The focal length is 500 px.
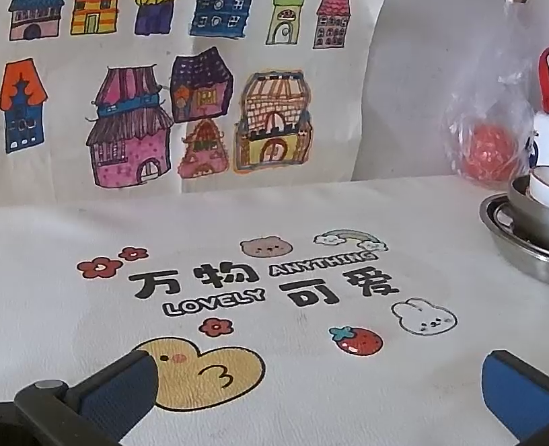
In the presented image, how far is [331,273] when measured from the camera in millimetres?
350

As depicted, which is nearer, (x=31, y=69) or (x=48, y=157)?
(x=31, y=69)

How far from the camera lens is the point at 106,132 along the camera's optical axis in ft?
1.416

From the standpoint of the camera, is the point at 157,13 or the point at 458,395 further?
the point at 157,13

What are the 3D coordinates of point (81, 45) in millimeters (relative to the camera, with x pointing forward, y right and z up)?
(393, -168, 152)

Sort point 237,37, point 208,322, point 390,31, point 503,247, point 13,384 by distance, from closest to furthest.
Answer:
point 13,384, point 208,322, point 503,247, point 237,37, point 390,31

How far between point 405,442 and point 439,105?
1.503 feet

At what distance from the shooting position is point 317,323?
29.3 cm

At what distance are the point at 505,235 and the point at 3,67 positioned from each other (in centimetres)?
43.3

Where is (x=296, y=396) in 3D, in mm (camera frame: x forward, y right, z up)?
(232, 10, -83)

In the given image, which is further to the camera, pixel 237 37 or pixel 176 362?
pixel 237 37

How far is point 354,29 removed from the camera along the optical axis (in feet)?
1.608

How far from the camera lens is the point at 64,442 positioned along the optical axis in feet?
0.235

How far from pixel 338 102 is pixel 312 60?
5.4 cm

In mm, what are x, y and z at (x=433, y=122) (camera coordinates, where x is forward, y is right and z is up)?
(575, 189, 121)

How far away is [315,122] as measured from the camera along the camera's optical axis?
51.0 cm

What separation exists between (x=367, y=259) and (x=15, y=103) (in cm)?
32.5

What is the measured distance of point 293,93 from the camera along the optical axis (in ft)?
1.614

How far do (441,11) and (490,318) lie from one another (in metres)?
0.380

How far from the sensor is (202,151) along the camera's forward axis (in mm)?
472

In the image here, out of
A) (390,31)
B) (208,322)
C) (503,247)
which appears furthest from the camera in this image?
(390,31)

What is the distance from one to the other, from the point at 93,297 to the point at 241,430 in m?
0.142

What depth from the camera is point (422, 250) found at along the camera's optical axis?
39.3 centimetres
